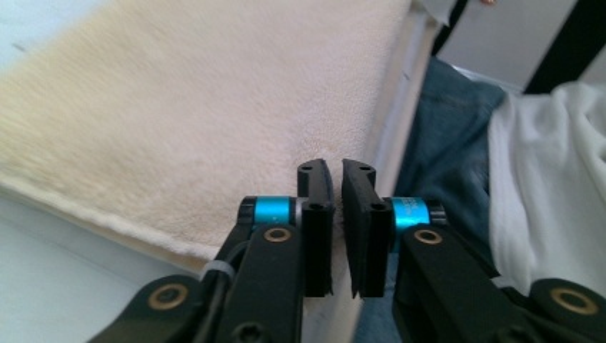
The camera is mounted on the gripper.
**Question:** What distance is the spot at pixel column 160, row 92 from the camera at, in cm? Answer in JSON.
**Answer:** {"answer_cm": 17.9}

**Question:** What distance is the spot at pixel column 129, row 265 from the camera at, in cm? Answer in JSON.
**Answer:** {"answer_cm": 13.2}

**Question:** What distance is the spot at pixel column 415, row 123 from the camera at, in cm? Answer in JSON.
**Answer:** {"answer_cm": 32.9}

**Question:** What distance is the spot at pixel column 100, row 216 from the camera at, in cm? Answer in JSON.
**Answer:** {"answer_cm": 12.7}

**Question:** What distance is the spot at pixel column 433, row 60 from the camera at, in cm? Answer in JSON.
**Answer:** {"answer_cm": 38.0}

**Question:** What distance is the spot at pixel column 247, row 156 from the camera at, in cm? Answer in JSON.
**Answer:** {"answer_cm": 16.2}

